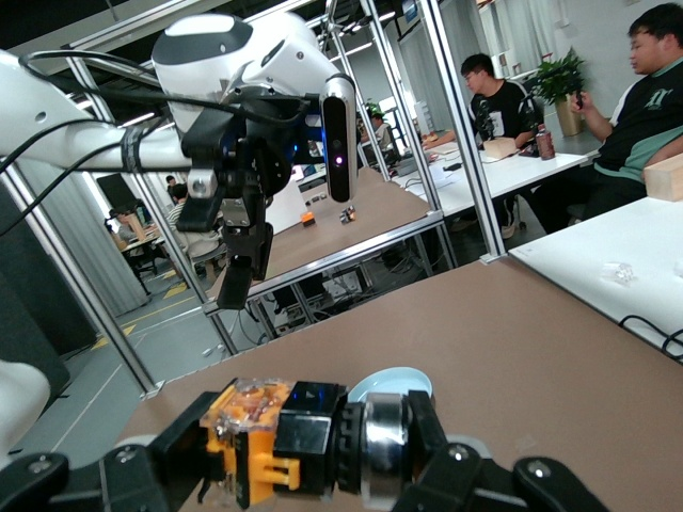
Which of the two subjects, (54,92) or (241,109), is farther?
(54,92)

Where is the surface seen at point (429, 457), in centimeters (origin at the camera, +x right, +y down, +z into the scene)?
(2.4, 5.6, 11.5)

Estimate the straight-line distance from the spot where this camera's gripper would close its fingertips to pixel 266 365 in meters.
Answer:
1.092

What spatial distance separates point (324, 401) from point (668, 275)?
1.023 metres

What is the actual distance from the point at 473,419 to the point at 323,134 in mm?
601

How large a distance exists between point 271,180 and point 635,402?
0.649 m

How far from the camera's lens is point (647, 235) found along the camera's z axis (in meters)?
1.064

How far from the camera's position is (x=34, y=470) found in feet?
0.332

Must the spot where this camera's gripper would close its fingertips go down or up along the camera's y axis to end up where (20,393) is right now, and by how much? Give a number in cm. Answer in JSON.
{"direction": "down", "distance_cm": 14.4}

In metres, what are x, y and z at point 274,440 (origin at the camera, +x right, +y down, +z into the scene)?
(-0.021, 0.056, 0.126)

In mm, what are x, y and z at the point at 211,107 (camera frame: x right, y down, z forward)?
(-101, -115, 313)

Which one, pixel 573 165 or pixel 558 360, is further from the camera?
pixel 573 165

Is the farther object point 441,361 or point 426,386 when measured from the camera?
point 441,361

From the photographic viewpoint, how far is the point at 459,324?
101.6 centimetres

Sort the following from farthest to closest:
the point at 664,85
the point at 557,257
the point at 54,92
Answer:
the point at 664,85
the point at 557,257
the point at 54,92

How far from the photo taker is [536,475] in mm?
100

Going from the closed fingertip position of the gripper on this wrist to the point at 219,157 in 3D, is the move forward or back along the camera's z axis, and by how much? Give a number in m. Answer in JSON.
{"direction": "forward", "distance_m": 0.138}

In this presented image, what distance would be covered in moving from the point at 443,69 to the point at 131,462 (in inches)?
45.06

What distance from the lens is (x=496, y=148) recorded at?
2540mm

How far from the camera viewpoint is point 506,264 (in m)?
1.219

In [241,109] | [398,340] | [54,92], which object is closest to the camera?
[241,109]

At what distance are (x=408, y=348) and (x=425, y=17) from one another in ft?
2.708

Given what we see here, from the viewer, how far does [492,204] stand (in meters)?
1.206

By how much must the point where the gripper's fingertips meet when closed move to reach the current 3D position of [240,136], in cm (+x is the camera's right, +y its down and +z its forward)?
(-7.1, -15.6, 16.1)

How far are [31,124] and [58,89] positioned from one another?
4.6 cm

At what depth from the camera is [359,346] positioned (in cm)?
110.4

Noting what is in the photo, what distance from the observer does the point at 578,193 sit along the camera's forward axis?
7.161 ft
